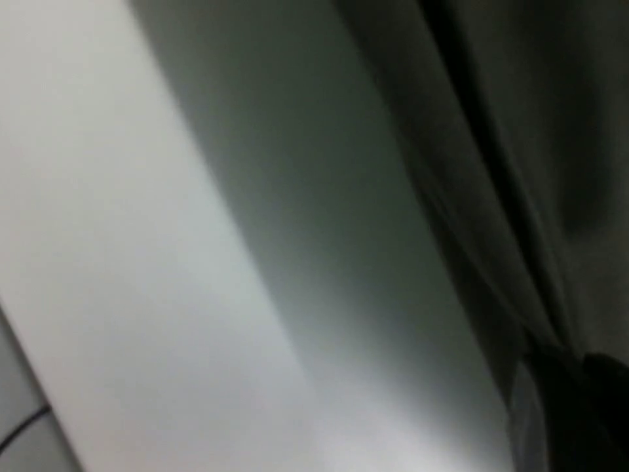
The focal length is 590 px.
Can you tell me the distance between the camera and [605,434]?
8.2 centimetres

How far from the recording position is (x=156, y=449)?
0.23 meters

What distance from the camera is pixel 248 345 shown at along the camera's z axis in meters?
0.23

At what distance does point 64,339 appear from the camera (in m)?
0.23

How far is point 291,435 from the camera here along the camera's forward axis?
22.9 cm

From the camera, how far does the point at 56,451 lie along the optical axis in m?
0.23

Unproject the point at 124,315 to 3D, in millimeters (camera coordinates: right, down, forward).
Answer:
(-71, 30, 228)

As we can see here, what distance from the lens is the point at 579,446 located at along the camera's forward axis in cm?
8.1

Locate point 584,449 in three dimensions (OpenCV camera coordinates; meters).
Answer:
(0.037, 0.030, 0.080)

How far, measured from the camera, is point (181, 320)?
8.99 inches

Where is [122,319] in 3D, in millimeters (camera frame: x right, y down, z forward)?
(-72, 31, 228)

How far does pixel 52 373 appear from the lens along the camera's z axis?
8.88 inches
